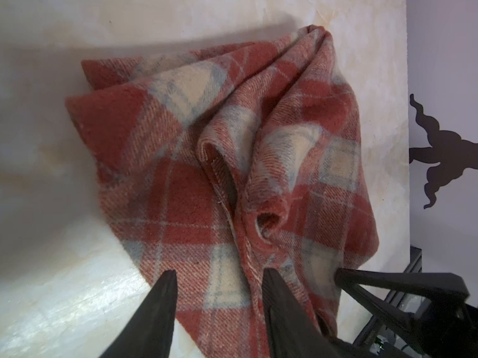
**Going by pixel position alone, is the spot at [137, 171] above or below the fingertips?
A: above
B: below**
A

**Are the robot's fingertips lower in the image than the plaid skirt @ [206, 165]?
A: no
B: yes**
B

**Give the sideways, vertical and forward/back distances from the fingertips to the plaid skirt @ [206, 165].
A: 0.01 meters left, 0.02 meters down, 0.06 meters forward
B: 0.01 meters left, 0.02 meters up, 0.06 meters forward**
B

